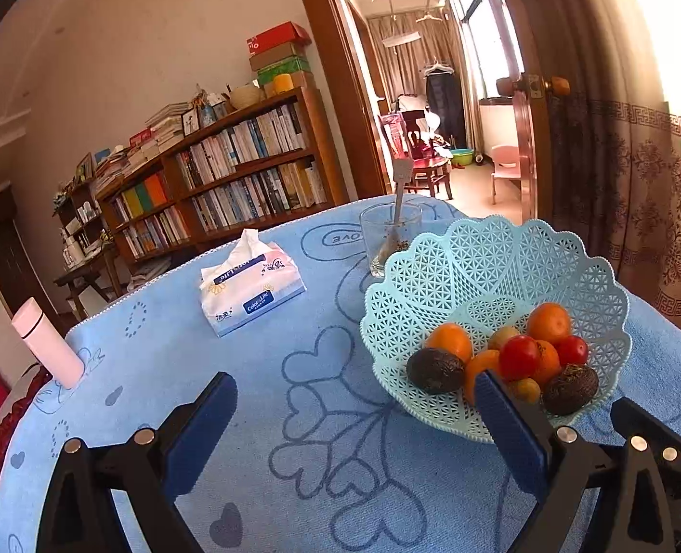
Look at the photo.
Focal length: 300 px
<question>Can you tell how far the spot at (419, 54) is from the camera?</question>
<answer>371.1 centimetres</answer>
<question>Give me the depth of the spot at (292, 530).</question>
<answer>14.0 centimetres</answer>
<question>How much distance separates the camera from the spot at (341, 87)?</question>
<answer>114.7 centimetres</answer>
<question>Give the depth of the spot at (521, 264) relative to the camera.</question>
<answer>25.3 centimetres</answer>
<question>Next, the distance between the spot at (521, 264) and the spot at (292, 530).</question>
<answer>30.0 centimetres</answer>
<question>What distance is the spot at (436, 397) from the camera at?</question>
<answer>19.2 centimetres</answer>
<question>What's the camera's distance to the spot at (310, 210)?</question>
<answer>127.5 centimetres</answer>
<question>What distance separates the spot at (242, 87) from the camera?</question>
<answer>103.9 centimetres</answer>
